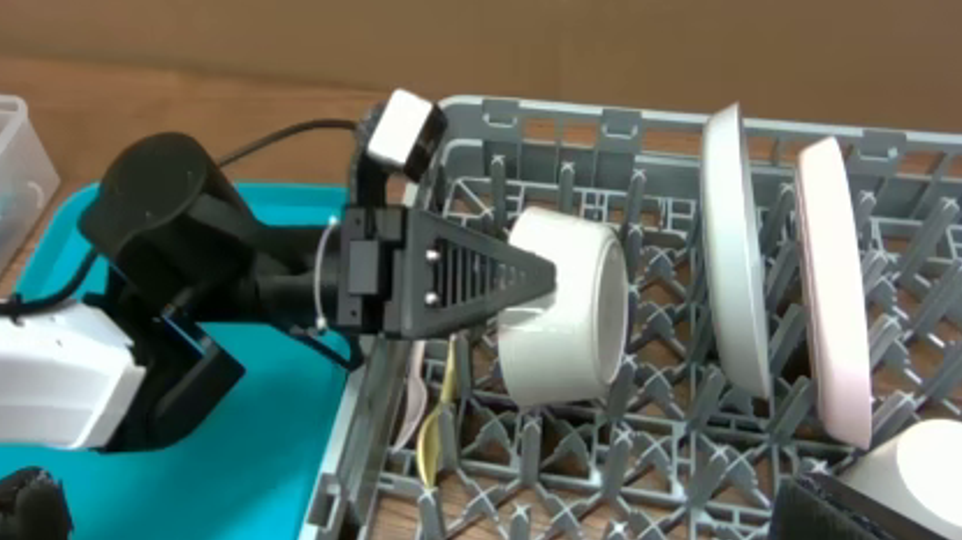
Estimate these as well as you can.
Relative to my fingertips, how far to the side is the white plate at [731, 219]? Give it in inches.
6.4 in right, roughly.

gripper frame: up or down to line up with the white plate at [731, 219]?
You'd move down.

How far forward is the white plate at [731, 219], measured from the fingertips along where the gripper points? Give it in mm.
Roughly 291 mm.

